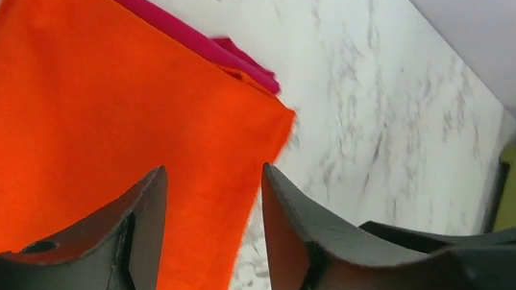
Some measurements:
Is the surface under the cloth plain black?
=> No, the surface is whitish with a grey marbled pattern.
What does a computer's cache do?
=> It keeps frequently used data close at hand so it can be accessed faster.
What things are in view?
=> An orange cloth, a crimson-magenta cloth, a pale marbled surface, black gripper fingers and part of something green at the right edge.
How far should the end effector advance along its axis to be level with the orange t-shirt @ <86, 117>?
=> ~3.4 in
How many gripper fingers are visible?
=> Two fingers
